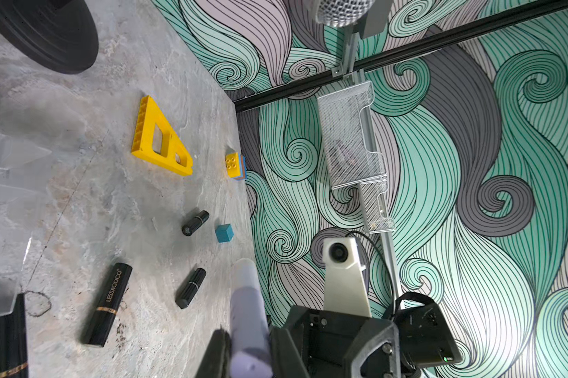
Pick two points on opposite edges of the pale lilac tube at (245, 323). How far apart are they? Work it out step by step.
True size: about 1.3 cm
Edges: (230, 325), (266, 322)
Size in the image = sqrt((266 - 230)^2 + (325 - 322)^2) = 36 px
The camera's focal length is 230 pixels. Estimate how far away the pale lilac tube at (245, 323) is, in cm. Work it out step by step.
Distance from the camera = focal length * true size / size in the image = 230 * 1.3 / 36 = 8.3 cm
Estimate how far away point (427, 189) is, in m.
0.694
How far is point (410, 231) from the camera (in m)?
0.708
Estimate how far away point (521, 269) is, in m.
0.630
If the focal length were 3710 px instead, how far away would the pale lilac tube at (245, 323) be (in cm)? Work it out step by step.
Distance from the camera = focal length * true size / size in the image = 3710 * 1.3 / 36 = 134.0 cm
